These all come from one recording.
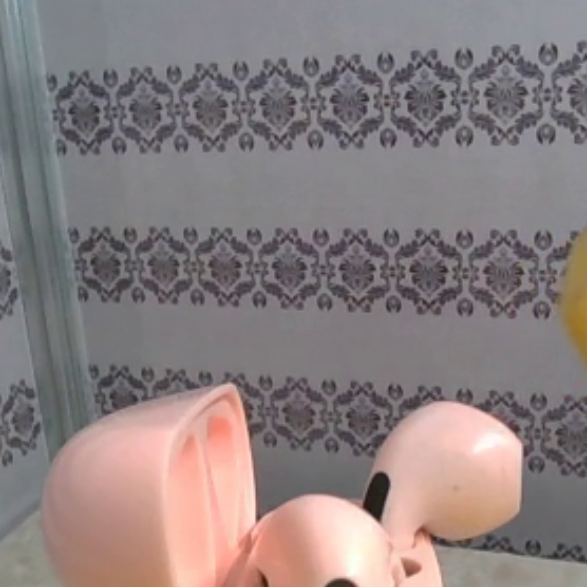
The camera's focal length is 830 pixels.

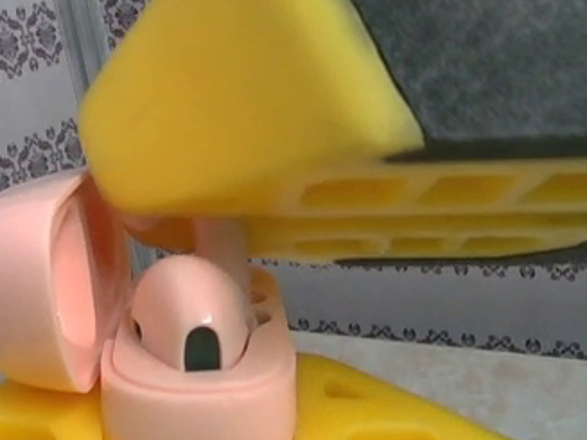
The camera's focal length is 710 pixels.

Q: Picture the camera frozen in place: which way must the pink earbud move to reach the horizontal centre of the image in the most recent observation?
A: Right
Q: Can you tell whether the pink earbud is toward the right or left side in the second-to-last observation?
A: Right
